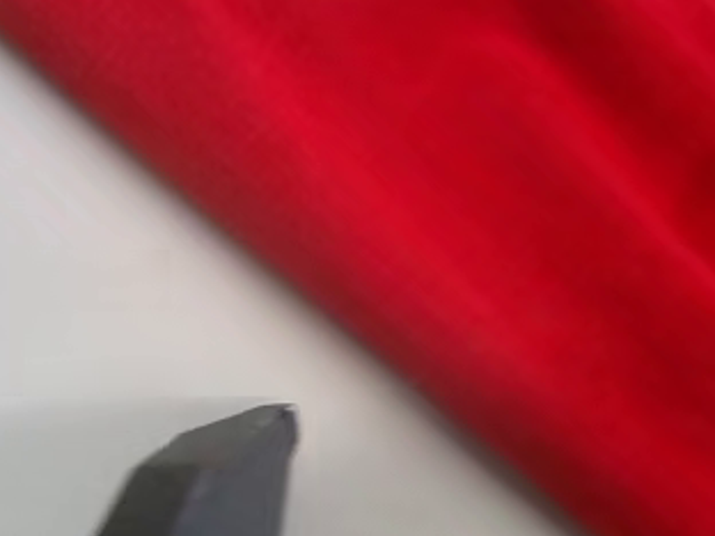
The distance between the camera and the spot at (599,408) comes out to 10.8 cm.
The distance separating the spot at (338,493) and the spot at (599,408) is roughly 3.4 cm.
Along the camera's viewing axis, the spot at (338,493) is 10.3 cm out.
A string stretched from the spot at (95,262) to the spot at (120,227) would measure 0.5 cm.
